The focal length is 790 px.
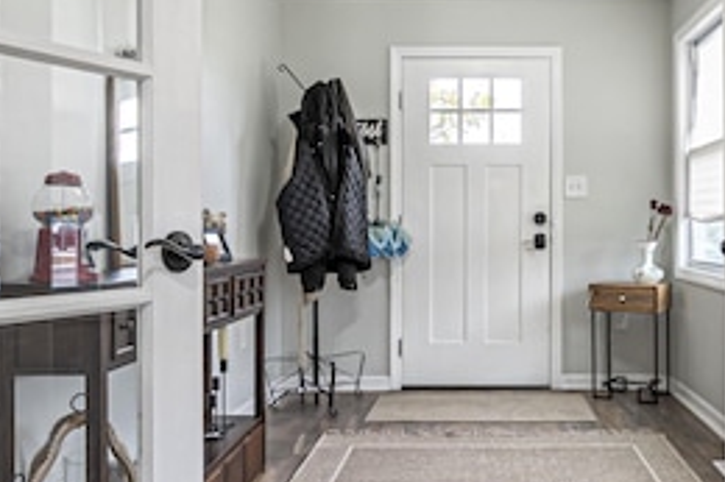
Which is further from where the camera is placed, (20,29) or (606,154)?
(606,154)

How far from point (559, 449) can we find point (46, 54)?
291cm

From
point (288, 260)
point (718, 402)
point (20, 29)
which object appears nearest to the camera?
point (20, 29)

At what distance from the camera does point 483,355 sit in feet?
15.6

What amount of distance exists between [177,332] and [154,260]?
0.11 metres

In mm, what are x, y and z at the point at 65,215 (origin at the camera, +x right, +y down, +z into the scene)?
(-374, -33, 1087)

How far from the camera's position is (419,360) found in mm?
4810

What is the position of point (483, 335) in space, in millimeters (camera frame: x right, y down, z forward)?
(763, 575, 4769)

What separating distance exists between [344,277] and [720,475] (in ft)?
7.26

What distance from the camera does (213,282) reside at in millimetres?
2791

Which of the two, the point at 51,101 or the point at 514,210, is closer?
the point at 51,101

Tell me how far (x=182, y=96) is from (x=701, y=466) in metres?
2.73

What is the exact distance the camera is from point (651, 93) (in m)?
4.61

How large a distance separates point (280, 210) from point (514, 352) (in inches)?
65.2

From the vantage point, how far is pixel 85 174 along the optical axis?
110 cm

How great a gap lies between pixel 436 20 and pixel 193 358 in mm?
3956

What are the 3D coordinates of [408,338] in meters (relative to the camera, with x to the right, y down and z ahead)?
(0.31, 0.59, 4.82)

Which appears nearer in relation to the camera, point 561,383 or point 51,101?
point 51,101

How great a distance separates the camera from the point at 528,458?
3297mm

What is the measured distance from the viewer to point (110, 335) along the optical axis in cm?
111

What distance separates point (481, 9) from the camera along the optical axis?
4.76 meters

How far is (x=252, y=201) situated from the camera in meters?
4.47

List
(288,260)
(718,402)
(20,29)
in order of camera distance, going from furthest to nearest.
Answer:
1. (288,260)
2. (718,402)
3. (20,29)
